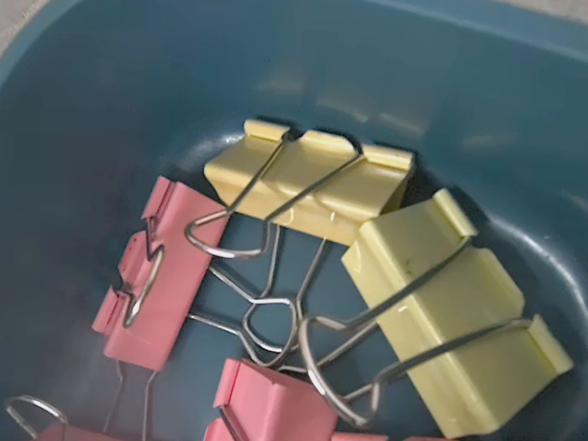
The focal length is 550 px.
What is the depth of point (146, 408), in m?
0.168
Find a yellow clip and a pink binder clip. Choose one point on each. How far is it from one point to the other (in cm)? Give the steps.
Yellow clip: pixel (364, 192), depth ≈ 13.6 cm
Pink binder clip: pixel (266, 439), depth ≈ 13.3 cm
Offset across the image ≈ 6.1 cm
Depth offset = 13.6 − 13.3 = 0.3 cm
Straight-line distance = √(offset across the image² + depth offset²) = √(6.1² + 0.3²) = 6.1 cm
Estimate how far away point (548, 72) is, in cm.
9.0
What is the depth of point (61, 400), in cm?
17.5
